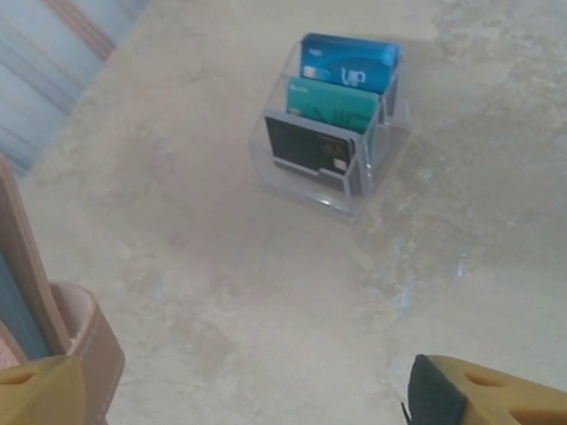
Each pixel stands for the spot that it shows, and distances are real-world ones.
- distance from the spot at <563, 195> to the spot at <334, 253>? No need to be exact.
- approx. 6 inches
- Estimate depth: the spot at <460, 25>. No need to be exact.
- approx. 17 inches
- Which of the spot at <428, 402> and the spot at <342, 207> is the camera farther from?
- the spot at <342, 207>
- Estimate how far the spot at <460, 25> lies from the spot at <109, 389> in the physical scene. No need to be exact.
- approx. 16 inches
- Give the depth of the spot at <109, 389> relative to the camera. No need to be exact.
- approx. 6 inches
